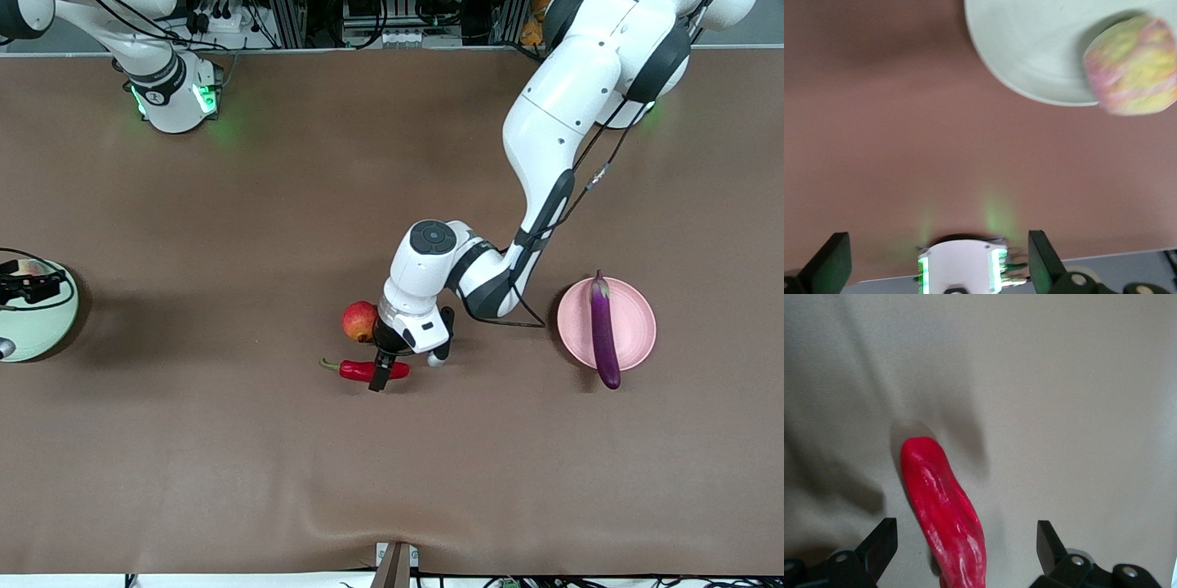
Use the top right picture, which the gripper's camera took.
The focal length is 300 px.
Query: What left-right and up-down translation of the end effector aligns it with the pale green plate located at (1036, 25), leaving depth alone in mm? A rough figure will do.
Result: Shift it 76 mm to the right and 134 mm up.
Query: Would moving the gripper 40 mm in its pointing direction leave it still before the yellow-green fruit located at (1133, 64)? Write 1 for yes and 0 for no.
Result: 1
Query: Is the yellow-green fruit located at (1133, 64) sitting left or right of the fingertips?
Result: That's right.
